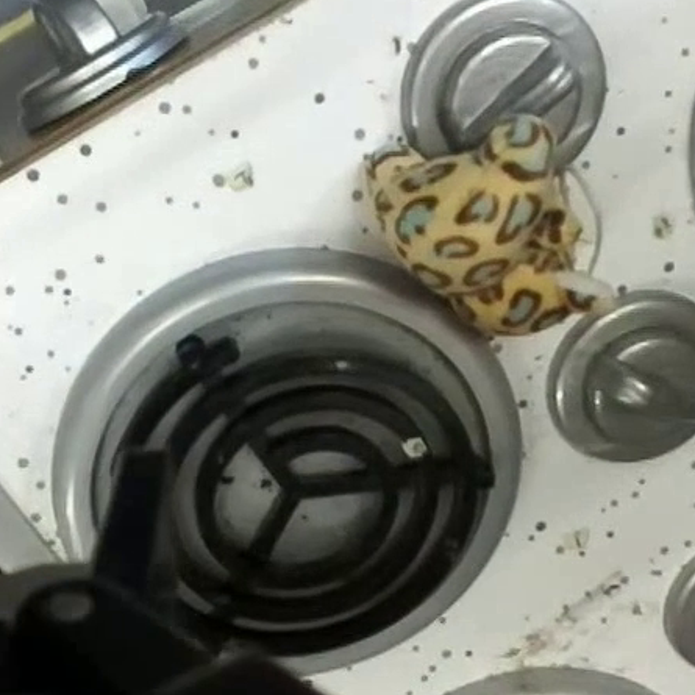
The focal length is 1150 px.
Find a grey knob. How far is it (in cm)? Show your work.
Pixel: (508, 52)
Edge pixels: (407, 68), (607, 80)
Size in pixels = √((607 - 407)² + (80 - 68)²) = 200 px
Physical size ≈ 5.2 cm
Distance = focal length × physical size / size in pixels = 1150 × 5.2 / 200 = 29.9 cm
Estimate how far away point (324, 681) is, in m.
0.10
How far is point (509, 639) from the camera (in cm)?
36.4
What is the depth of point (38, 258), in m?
0.30
